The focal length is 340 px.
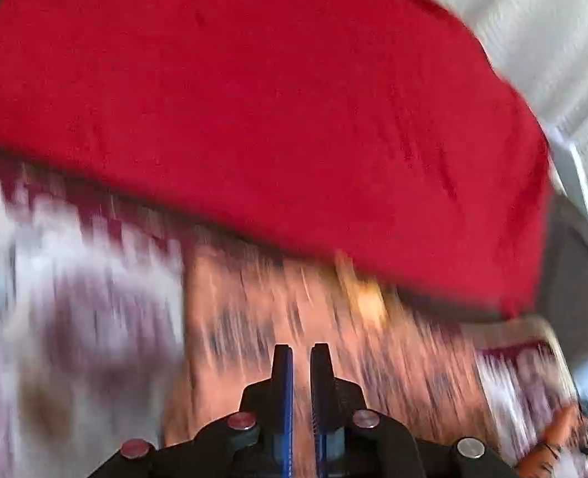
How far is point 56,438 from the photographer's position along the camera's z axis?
0.17 metres

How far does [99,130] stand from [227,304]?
0.29m

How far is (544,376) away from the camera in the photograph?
0.56 m

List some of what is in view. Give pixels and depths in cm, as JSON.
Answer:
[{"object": "large red cushion", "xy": [242, 79], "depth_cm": 44.2}, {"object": "orange patterned small garment", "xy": [325, 328], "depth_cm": 36.9}]

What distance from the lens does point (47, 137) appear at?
34.9cm

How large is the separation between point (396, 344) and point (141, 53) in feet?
1.72

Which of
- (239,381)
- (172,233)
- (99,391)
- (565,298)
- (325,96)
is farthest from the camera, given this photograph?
(565,298)

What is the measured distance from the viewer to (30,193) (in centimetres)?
30.4

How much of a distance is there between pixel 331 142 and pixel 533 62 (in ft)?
2.47

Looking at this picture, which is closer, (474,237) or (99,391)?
(99,391)

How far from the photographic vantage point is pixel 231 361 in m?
0.28

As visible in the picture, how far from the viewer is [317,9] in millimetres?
457

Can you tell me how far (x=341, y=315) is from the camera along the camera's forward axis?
0.40 m

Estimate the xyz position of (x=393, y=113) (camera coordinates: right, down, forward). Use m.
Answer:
(0.165, -0.213, 0.530)

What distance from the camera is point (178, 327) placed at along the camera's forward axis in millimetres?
306

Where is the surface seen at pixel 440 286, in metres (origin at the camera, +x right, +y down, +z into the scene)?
(0.291, 0.092, 0.629)

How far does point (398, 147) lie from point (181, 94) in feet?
1.16

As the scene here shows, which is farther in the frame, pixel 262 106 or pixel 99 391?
pixel 262 106
